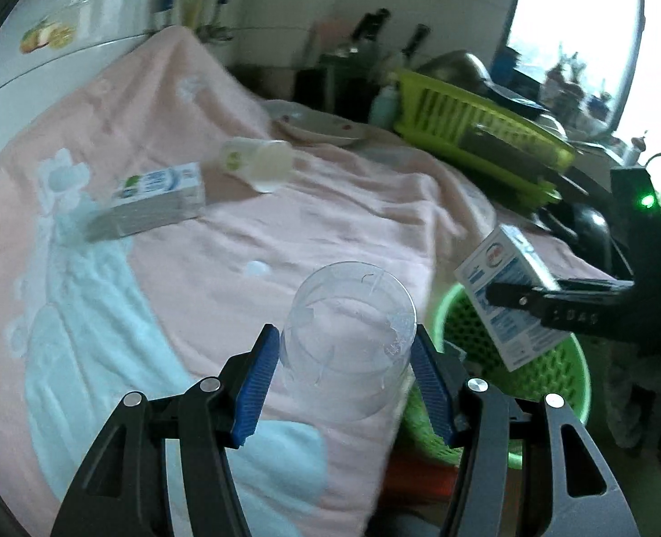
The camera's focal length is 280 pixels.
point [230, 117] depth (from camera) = 14.6 in
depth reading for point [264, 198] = 12.9 in
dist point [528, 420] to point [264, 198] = 13.0 in
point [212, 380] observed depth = 3.0 in
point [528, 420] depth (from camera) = 2.2 in
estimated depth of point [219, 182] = 13.2 in
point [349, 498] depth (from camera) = 5.2 in
